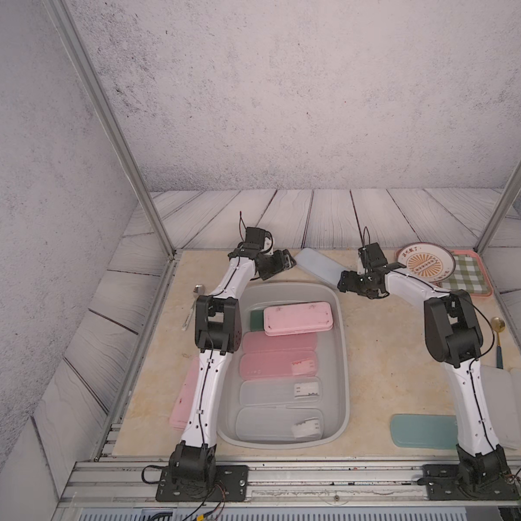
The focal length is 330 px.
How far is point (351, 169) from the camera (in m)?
1.027
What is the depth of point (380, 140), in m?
0.955
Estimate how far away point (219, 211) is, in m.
1.143
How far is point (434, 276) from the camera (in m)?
1.125
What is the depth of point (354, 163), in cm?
101.1
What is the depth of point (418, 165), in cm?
101.5
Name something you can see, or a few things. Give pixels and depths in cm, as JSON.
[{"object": "green checkered cloth", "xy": [469, 274], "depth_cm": 114.3}]
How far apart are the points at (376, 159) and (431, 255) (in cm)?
41.9
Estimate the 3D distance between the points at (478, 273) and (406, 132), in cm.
55.2
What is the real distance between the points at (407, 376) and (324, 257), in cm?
49.2
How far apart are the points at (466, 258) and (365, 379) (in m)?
0.609
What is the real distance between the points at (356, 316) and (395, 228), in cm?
37.9
